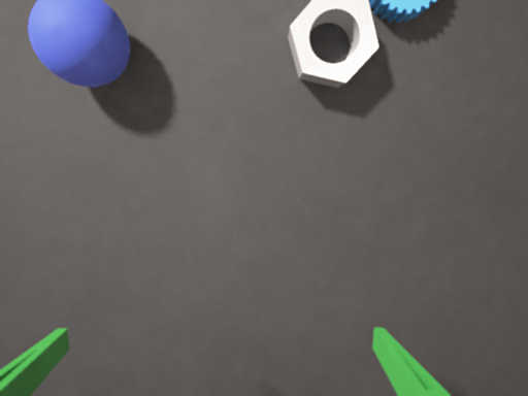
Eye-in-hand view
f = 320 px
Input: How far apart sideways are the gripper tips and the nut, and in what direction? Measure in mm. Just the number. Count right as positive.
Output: +59
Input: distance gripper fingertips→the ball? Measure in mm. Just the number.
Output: 137
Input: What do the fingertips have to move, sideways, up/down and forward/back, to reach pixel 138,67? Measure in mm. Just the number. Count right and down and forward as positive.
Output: -54, -107, +93
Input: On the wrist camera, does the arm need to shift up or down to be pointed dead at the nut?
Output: up
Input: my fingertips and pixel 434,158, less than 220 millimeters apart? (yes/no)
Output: yes
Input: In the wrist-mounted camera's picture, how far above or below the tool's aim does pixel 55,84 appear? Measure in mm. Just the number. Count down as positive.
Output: -98
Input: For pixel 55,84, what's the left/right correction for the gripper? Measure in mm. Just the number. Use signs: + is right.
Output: -103
